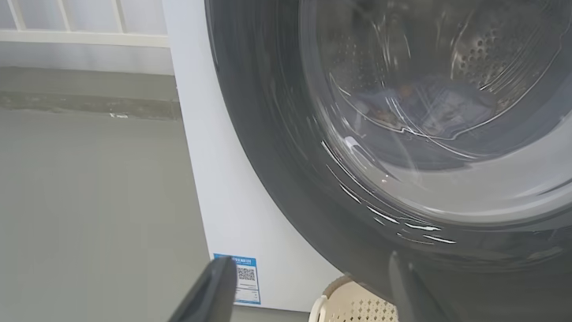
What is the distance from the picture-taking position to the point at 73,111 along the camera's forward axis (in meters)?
1.213

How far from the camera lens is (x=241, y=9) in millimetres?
363

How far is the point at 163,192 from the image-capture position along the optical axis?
89.4 cm

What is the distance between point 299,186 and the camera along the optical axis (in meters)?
0.431

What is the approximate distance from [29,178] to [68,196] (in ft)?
0.501

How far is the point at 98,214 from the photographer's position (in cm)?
85.1

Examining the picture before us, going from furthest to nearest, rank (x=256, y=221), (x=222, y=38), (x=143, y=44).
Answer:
(x=143, y=44)
(x=256, y=221)
(x=222, y=38)

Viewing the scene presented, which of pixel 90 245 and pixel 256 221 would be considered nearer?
pixel 256 221

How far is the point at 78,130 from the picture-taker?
1128 mm

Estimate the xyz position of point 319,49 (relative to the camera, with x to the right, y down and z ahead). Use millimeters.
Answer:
(35, -115, 411)

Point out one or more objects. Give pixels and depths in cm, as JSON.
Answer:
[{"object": "white railing", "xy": [16, 31], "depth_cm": 115.0}]

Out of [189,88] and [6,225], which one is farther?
[6,225]

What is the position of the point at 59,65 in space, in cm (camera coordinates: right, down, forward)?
(-68.3, -28.8, 124.9)

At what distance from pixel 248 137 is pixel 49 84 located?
40.63 inches

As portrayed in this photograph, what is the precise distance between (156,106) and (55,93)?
0.993 feet

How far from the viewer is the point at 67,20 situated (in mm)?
1090

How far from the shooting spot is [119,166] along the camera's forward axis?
0.979 meters

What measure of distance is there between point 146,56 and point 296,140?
2.931ft
